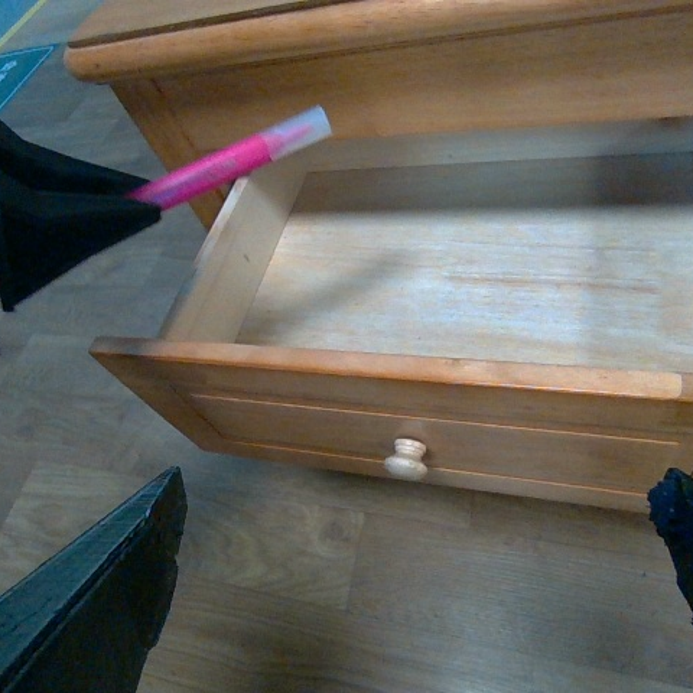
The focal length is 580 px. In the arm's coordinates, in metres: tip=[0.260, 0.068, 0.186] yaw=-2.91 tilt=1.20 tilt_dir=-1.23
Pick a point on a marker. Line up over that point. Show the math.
Marker: pixel (233, 159)
Going straight down, the gripper lands: below the picture
Error right in the picture ~ -0.094 m
Error up in the picture ~ 0.213 m
Picture right, in the arm's axes = (cos(yaw), sin(yaw)) = (cos(-2.91), sin(-2.91)) = (-0.973, -0.230)
Picture up, in the arm's axes = (-sin(yaw), cos(yaw)) = (0.230, -0.973)
Move = error right * picture right + error up * picture up = -0.094 * (-0.973, -0.230) + 0.213 * (0.230, -0.973) = (0.140, -0.186) m
Goal = tip + move = (0.260, 0.068) + (0.140, -0.186) = (0.400, -0.118) m
Length of the move = sqrt(0.140**2 + (-0.186)**2) = 0.233 m
Lined up before moving (within 0.02 m)? 0.233 >= 0.02, so no
